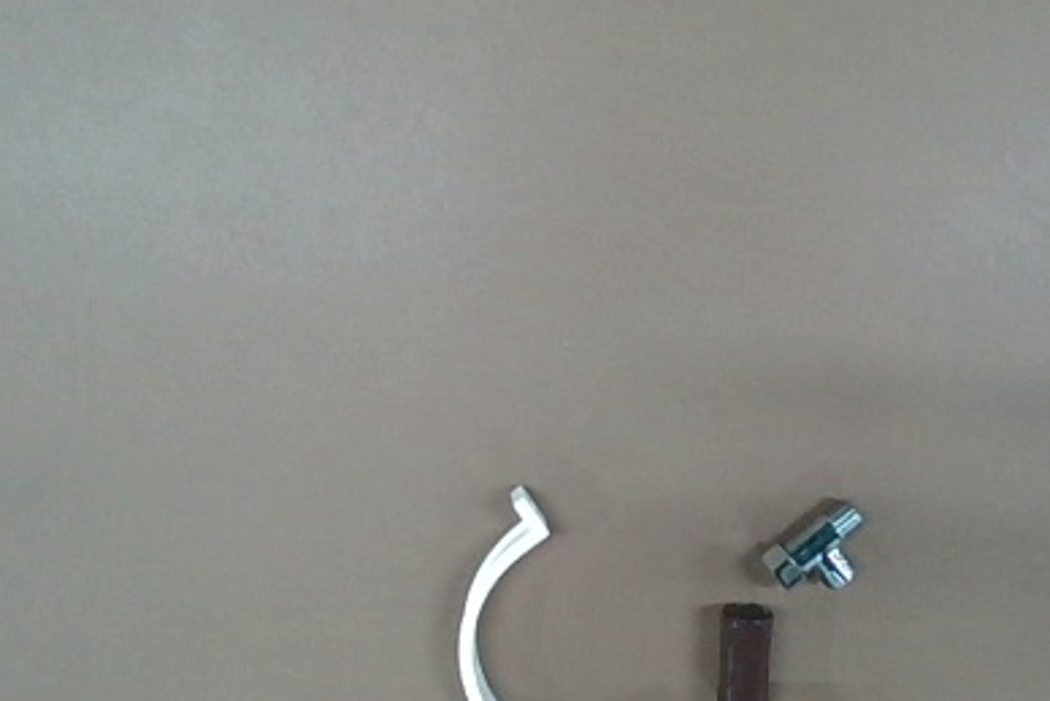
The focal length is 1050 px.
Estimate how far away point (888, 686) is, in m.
0.616
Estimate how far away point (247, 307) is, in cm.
55.5
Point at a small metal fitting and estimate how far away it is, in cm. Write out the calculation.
Location: (810, 556)
Edges: (783, 586), (865, 519)
Size in the image = sqrt((865 - 783)**2 + (586 - 519)**2) = 106 px
True size ~ 5.9 cm
Depth = focal length * true size / size in the image = 1050 * 5.9 / 106 = 58.4 cm
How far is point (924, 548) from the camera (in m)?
0.606
